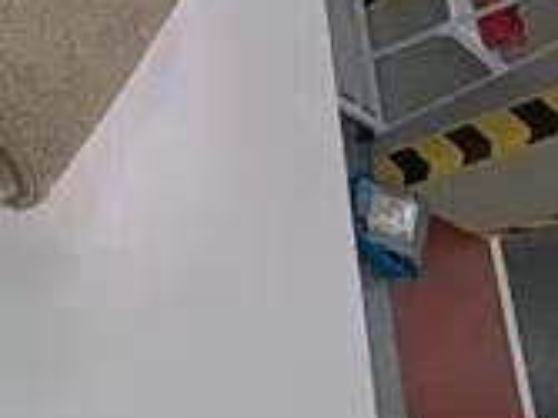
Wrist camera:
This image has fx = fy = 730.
How far does pixel (382, 376) lie from the point of view of this shot (millimeters)? -> 2151 millimeters.
please estimate depth for pixel (436, 48)
Answer in millimeters. -> 2296 millimeters.
Which is nearest the camera out of pixel (392, 192) and pixel (302, 51)? -> Pixel (302, 51).
What distance separates pixel (392, 192) from pixel (382, 376) (millimeters)? -> 528 millimeters.
Next: pixel (105, 265) or pixel (329, 232), which is closer to the camera? -> Pixel (105, 265).
How long would a straight line from pixel (105, 265) to pixel (302, 51) be (millimeters)? -> 232 millimeters.
